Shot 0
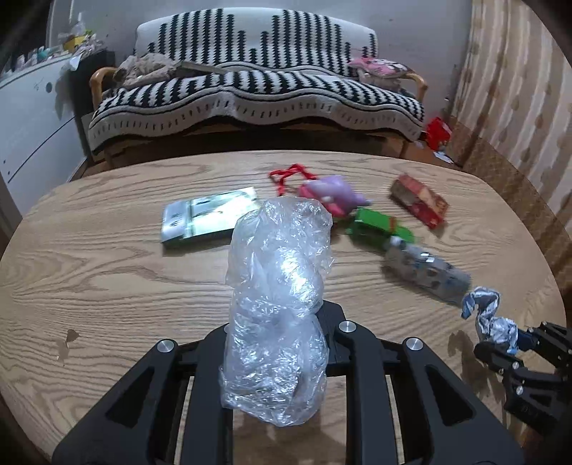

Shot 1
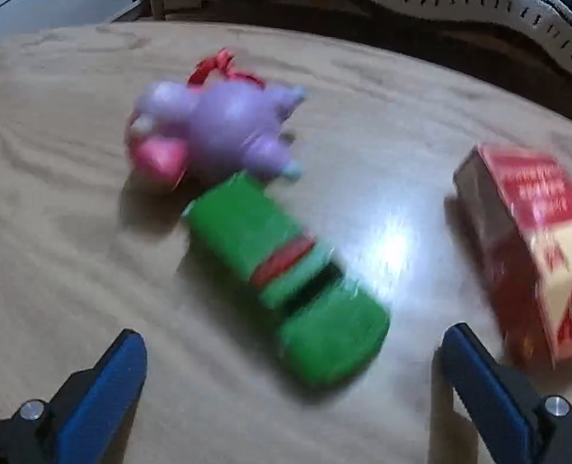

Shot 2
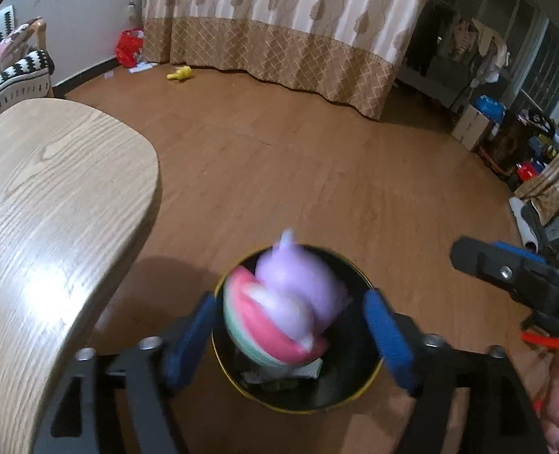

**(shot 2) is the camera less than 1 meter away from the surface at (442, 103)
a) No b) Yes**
a) No

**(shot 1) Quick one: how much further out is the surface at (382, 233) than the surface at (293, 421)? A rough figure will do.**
0.04 meters

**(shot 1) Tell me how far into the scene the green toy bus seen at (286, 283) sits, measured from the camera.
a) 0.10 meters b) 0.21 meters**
a) 0.10 meters

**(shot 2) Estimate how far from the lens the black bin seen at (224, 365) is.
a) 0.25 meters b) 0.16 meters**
a) 0.25 meters

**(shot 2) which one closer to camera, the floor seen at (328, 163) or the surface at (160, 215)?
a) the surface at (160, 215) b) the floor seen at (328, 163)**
a) the surface at (160, 215)

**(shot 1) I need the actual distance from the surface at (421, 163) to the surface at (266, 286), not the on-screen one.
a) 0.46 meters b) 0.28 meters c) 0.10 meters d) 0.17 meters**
c) 0.10 meters

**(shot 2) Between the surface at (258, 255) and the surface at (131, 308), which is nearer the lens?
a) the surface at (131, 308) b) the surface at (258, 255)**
b) the surface at (258, 255)

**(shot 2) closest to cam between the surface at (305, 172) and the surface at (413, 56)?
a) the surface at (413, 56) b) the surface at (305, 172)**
b) the surface at (305, 172)

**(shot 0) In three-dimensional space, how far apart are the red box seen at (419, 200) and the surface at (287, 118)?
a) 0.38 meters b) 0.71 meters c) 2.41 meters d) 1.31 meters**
b) 0.71 meters

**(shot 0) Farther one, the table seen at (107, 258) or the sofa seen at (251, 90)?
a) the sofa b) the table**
a) the sofa

